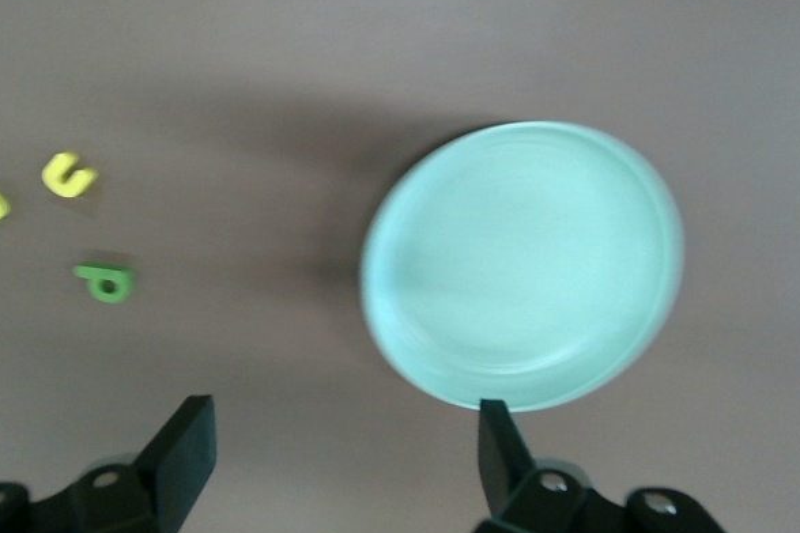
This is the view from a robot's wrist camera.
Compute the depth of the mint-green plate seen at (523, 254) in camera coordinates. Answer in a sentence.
The image puts the mint-green plate seen at (523, 254) at a depth of 0.349 m.
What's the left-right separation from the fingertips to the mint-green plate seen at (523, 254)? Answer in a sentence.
Centering the tool tip on the mint-green plate seen at (523, 254) calls for a sideways translation of 0.104 m right.
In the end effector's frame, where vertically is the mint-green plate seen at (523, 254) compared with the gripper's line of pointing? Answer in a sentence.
To bring the jaws onto the mint-green plate seen at (523, 254) vertically in the wrist view, the gripper should travel 0.019 m up.
